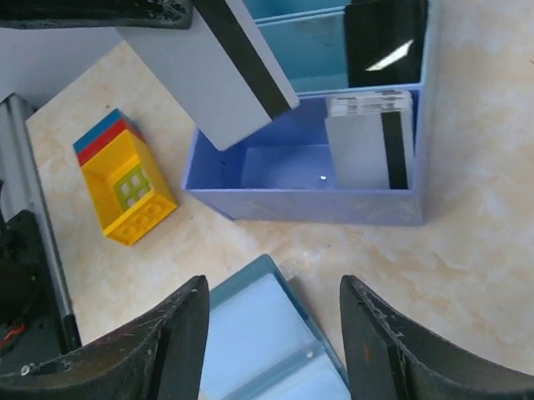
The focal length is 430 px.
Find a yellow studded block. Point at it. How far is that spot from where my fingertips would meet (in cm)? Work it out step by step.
Where the fingertips would meet: pixel (274, 286), depth ≈ 14.9 cm
Yellow studded block: pixel (129, 218), depth ≈ 38.7 cm
Forward = object depth - fingertip depth = 38.7 - 14.9 = 23.8 cm
Right of the fingertips ≈ -13.7 cm
Down from the fingertips ≈ -2.8 cm
Distance = √(forward² + right² + down²) = √(23.8² + (-13.7)² + (-2.8)²) = 27.6 cm
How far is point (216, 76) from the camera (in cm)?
21.6
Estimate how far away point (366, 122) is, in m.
0.284
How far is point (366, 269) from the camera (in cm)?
32.4
